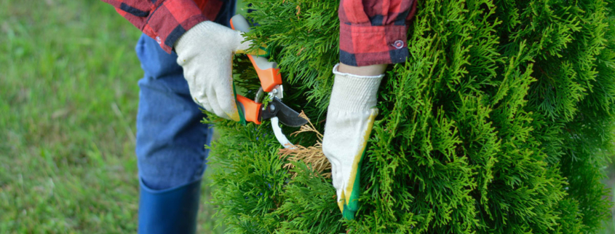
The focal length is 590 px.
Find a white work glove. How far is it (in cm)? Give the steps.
Pixel: (348, 133)
Edges: (343, 214), (353, 74)
Size in the image = √((353 − 343)² + (214 − 74)²) = 140 px
Actual size ≈ 20.3 cm
Depth = focal length × actual size / size in the image = 590 × 20.3 / 140 = 85.5 cm
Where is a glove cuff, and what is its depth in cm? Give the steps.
Pixel: (354, 92)
Edges: (331, 95), (377, 88)
Size in the image = √((377 − 331)² + (95 − 88)²) = 47 px
Actual size ≈ 6.5 cm
Depth = focal length × actual size / size in the image = 590 × 6.5 / 47 = 81.6 cm
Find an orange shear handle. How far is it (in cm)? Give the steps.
Pixel: (258, 61)
Edges: (235, 15), (274, 87)
Size in the image = √((274 − 235)² + (87 − 15)²) = 82 px
Actual size ≈ 13.4 cm
Depth = focal length × actual size / size in the image = 590 × 13.4 / 82 = 96.4 cm
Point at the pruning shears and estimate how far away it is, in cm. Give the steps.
Pixel: (271, 90)
Edges: (236, 14), (286, 147)
Size in the image = √((286 − 236)² + (147 − 14)²) = 142 px
Actual size ≈ 23.5 cm
Depth = focal length × actual size / size in the image = 590 × 23.5 / 142 = 97.6 cm
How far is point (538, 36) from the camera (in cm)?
83.5
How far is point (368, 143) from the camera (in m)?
0.878
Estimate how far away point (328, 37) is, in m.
0.877
